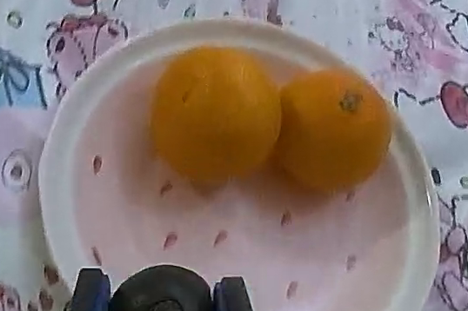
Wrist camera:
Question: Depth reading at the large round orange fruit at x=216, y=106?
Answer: 0.230 metres.

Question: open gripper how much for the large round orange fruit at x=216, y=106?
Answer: 0.060 metres.

